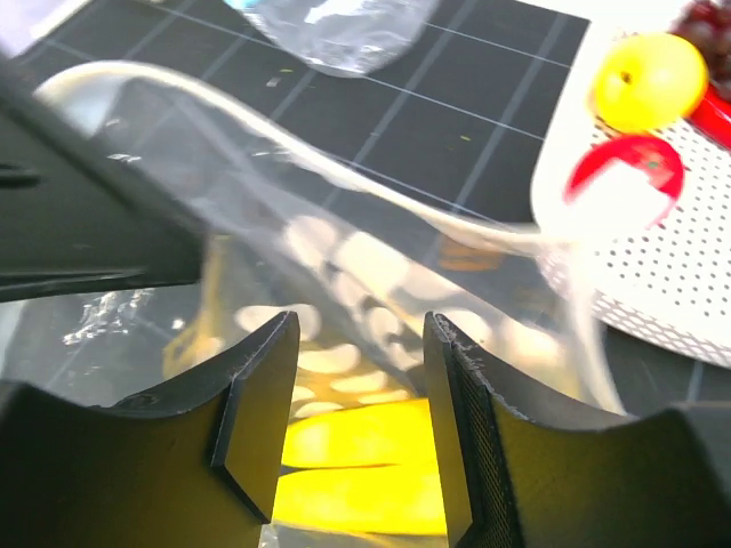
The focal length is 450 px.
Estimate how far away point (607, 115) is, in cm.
39.5
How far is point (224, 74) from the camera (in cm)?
48.3
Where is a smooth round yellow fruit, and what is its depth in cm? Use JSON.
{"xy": [651, 82], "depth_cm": 35.8}
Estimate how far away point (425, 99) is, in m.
0.452
